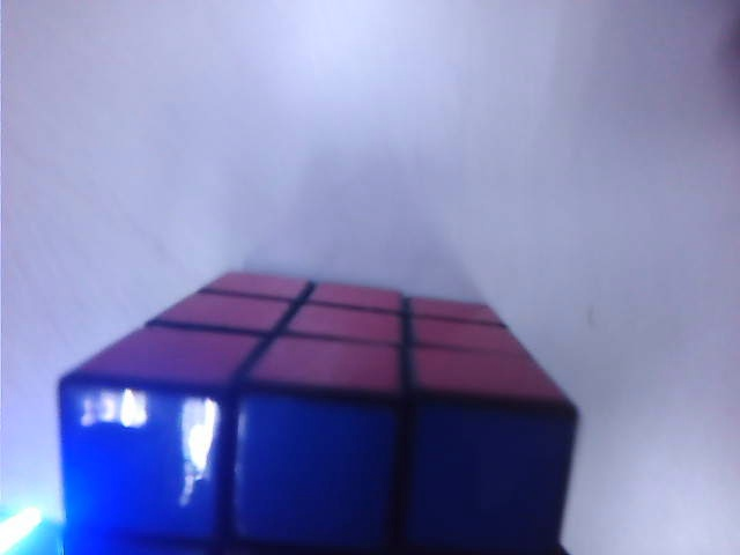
Which one is less deep in the scene, the cube at [335, 416] or the surface at [30, 361]?
Answer:
The cube at [335, 416] is closer to the camera.
Which one is less deep in the scene, the surface at [117, 489] or the surface at [693, 367]?
Answer:
The surface at [117, 489] is closer to the camera.
distance the cube at [335, 416] and the surface at [12, 363]
Answer:
About 10.8 cm.
I'd like the distance from the camera to the surface at [60, 198].
Answer:
Roughly 12.0 cm from the viewpoint.
I'd like the distance from the camera to the surface at [12, 363].
Answer:
Looks like 12.8 cm.
Depth reading at the surface at [624, 253]?
Answer:
Roughly 11.2 cm from the viewpoint.
